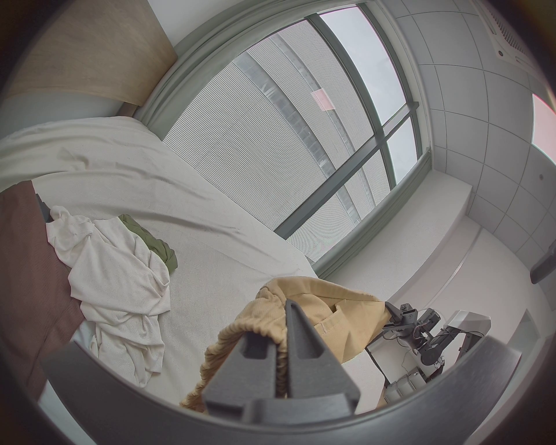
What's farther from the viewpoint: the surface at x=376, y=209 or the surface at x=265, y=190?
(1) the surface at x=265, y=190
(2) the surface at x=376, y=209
(2) the surface at x=376, y=209
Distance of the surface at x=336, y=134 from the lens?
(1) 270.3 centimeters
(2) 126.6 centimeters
(2) 126.6 centimeters
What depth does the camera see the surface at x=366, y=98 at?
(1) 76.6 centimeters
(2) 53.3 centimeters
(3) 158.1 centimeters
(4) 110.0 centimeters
(4) 110.0 centimeters
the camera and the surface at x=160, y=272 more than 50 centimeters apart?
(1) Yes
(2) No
(2) No
